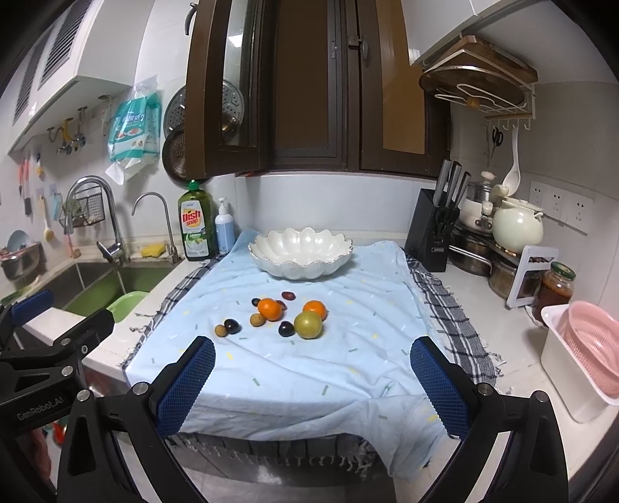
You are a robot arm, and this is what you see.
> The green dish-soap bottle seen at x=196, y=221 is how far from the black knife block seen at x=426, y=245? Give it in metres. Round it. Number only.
0.69
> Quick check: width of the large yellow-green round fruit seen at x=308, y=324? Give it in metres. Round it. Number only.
0.05
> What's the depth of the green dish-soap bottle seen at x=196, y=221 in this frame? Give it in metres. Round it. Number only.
0.66
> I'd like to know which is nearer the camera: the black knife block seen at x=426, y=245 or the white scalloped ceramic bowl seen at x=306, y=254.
black knife block
